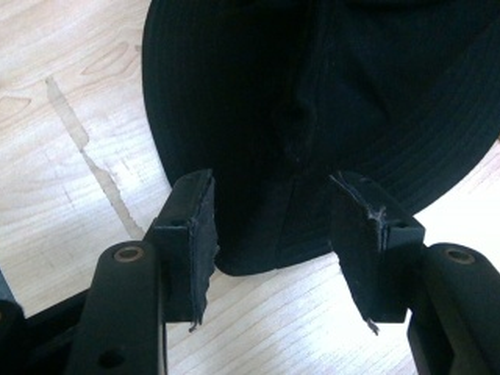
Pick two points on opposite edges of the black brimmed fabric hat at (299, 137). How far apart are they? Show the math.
Actual span ≈ 21.5 cm
Opposite edges: (153, 137), (496, 137)
Span in the image = 496 − 153 = 343 px
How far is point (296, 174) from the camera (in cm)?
14.8
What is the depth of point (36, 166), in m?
0.22
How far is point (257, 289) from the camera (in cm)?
20.3
